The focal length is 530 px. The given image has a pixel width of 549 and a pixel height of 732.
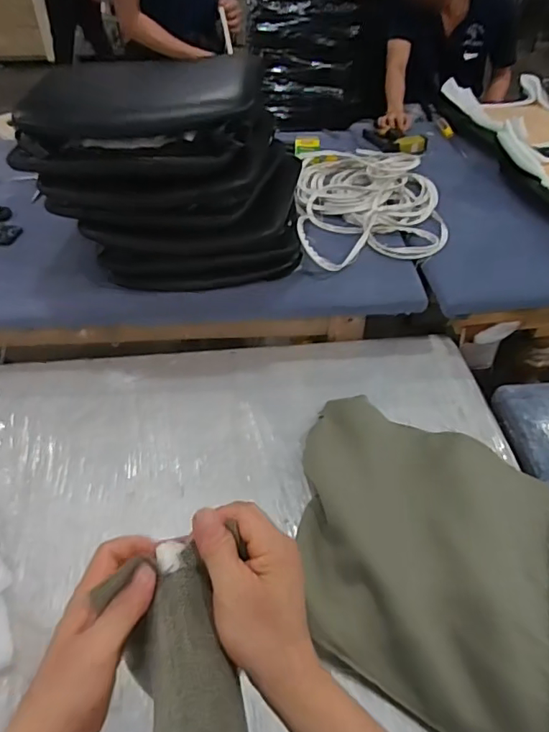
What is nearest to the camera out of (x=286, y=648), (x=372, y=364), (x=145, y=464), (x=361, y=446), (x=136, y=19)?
(x=286, y=648)

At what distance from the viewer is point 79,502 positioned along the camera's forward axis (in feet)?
3.08

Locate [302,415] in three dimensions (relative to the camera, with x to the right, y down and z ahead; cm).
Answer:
(5.7, 9.8, 105.0)

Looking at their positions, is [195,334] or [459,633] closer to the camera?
[459,633]

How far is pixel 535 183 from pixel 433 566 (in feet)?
3.23

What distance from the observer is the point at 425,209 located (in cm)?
129.8

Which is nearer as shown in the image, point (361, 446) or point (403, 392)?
point (361, 446)

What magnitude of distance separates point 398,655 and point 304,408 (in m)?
0.48

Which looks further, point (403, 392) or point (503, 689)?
point (403, 392)

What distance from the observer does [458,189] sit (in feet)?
4.50

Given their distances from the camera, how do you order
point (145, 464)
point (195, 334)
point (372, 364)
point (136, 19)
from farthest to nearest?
point (136, 19) → point (195, 334) → point (372, 364) → point (145, 464)

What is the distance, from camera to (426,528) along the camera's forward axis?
80.4cm

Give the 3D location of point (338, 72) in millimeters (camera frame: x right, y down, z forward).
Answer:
(311, -1438, 2575)

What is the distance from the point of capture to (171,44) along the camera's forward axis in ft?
5.29

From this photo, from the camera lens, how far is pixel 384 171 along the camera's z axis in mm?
1394

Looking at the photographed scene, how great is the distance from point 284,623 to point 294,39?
9.122 feet

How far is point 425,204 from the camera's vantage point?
4.312ft

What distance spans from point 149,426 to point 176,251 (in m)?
0.35

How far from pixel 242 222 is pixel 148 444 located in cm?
46.3

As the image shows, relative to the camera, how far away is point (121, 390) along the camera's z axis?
3.626ft

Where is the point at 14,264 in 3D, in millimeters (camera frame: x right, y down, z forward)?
(-609, -238, 1230)

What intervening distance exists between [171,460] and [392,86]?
1.47 m

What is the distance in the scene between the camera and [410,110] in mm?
1917
